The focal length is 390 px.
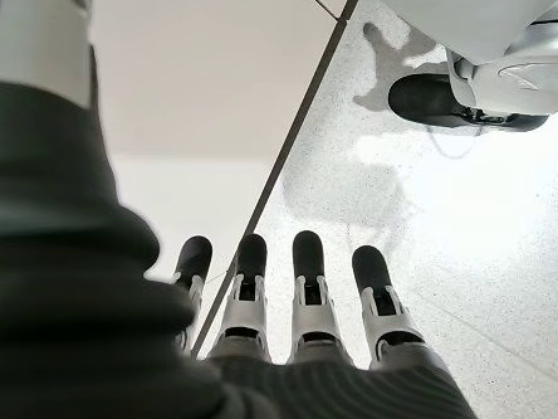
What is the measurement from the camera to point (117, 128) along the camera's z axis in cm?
28.1

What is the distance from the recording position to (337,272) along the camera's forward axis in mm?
628

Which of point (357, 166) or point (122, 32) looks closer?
point (122, 32)

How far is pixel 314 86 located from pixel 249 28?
22.8 centimetres

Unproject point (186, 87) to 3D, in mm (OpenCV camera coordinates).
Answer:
(-78, -103, 320)

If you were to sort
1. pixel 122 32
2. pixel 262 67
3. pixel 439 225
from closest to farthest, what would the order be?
1. pixel 122 32
2. pixel 262 67
3. pixel 439 225

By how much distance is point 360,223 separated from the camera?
0.601 meters

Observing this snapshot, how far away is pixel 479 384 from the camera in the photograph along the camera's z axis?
569 mm

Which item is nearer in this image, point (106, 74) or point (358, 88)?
point (106, 74)

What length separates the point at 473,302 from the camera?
554 millimetres

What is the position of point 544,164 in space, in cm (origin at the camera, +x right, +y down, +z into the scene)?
(31.9, -5.7, 49.3)

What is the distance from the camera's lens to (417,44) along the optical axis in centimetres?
51.4

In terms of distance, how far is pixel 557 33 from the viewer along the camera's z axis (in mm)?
198

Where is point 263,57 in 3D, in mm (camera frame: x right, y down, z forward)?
(-16, -157, 391)

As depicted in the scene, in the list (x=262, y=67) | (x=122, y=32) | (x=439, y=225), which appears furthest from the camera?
(x=439, y=225)

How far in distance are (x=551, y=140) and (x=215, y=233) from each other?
1.401 ft

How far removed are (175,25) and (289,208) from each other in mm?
400

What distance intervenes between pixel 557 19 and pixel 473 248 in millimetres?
391

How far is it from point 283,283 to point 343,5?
1.401 ft

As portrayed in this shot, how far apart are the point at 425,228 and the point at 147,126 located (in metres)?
0.410

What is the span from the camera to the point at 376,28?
0.529m

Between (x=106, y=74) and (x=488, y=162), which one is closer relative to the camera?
(x=106, y=74)

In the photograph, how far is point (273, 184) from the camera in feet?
2.082
